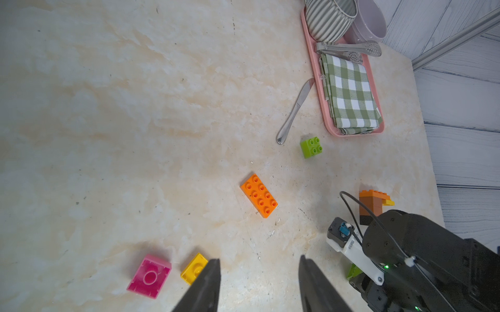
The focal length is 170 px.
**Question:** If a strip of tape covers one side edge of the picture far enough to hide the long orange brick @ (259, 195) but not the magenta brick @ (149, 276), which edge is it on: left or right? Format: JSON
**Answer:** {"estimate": "right"}

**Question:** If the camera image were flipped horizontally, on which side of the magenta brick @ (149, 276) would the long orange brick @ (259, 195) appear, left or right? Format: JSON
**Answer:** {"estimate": "left"}

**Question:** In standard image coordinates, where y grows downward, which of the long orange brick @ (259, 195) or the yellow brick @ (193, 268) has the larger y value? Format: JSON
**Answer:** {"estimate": "the yellow brick"}

